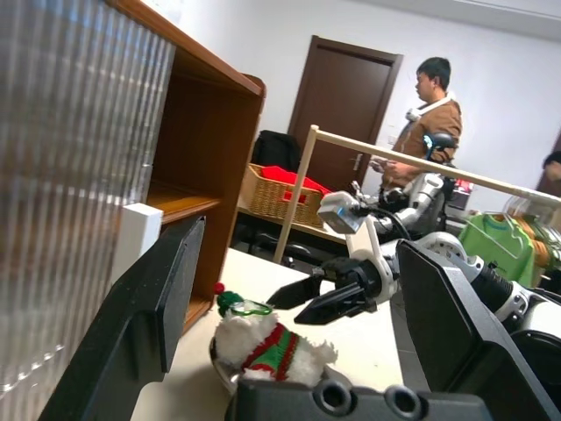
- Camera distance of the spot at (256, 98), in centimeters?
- 43.2 cm
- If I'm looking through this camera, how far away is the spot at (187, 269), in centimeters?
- 9.1 cm
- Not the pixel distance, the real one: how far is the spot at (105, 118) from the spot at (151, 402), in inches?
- 10.9 in
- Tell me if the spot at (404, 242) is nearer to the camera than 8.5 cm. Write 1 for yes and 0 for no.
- 0
